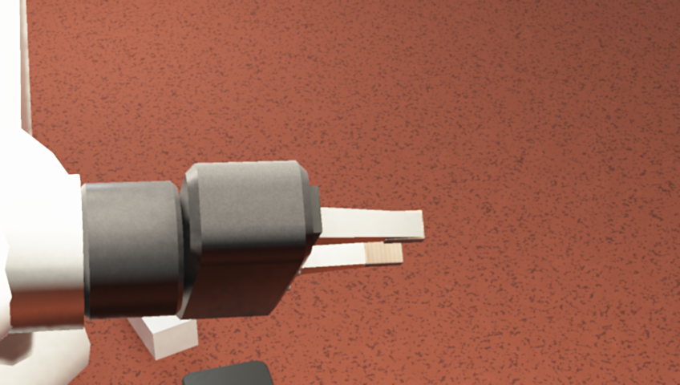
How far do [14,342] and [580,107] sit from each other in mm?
807

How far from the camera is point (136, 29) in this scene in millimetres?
1722

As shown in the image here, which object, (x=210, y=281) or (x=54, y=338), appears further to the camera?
(x=54, y=338)

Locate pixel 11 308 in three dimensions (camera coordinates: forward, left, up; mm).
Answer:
(672, 162, -57)

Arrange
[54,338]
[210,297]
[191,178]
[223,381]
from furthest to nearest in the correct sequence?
[223,381]
[54,338]
[210,297]
[191,178]

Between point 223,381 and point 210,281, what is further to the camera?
point 223,381

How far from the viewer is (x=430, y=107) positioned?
156.8 centimetres

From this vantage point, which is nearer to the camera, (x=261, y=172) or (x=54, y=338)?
(x=261, y=172)

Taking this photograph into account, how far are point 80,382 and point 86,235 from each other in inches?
21.48

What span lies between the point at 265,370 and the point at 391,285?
0.172 meters

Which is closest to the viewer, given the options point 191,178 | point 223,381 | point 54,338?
point 191,178

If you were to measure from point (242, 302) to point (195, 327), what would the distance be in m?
0.490

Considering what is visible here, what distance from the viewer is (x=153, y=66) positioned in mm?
1644

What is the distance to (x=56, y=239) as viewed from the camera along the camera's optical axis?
668mm

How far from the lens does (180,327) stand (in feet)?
3.975

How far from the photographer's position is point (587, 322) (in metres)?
1.258

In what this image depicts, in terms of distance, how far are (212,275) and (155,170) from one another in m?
0.803

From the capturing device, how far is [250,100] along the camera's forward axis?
1580 mm

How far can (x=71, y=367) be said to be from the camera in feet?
3.404

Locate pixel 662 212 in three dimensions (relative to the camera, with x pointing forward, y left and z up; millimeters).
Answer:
(1398, -332, -20)

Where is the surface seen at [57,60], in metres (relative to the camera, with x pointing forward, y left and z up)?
(1.658, 0.345, 0.161)

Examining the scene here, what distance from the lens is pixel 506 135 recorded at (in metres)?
1.517

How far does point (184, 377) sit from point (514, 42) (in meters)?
0.707
